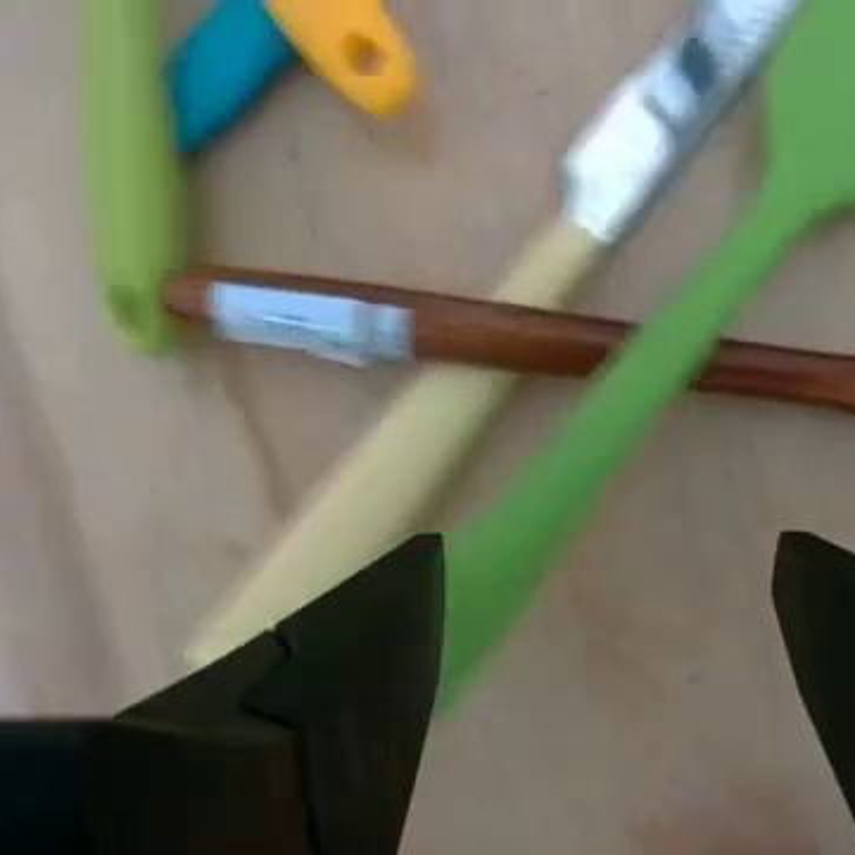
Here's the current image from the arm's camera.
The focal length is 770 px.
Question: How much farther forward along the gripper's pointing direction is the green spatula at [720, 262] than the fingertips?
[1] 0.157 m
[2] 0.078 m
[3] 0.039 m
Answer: 3

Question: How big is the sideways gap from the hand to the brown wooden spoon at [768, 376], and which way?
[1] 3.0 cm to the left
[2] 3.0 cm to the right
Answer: 2

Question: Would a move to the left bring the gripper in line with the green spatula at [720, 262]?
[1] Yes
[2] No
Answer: 2

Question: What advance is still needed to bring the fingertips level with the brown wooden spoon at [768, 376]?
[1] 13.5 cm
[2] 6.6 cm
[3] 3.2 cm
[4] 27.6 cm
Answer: 3

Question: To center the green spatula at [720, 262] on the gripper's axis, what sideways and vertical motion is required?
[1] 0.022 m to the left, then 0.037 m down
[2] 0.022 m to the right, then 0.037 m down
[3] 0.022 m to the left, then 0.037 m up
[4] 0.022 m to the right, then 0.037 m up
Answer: 4

